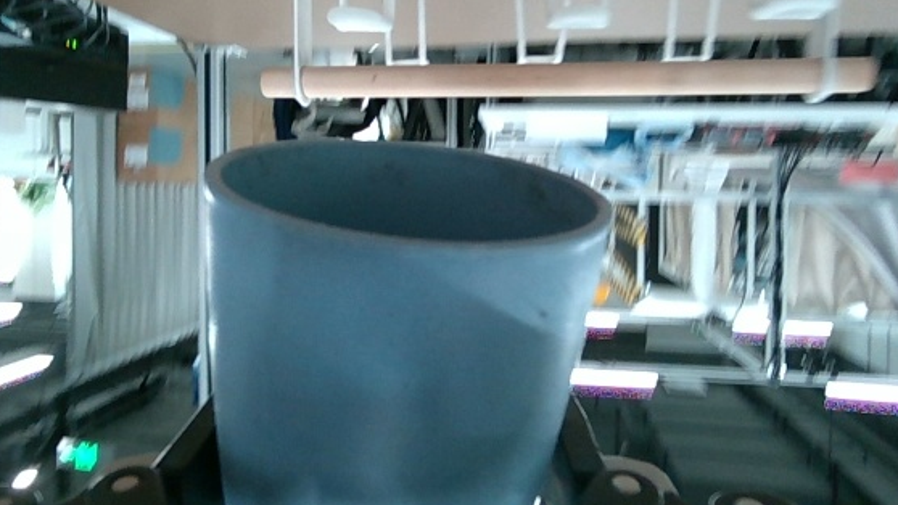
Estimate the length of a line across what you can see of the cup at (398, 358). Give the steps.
Physical size ≈ 6.4 cm
Endpoints: (213, 358), (578, 358)
Size in pixels = 578 - 213 = 365 px
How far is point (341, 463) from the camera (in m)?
0.100
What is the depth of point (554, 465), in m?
0.132
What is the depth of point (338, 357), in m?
0.094
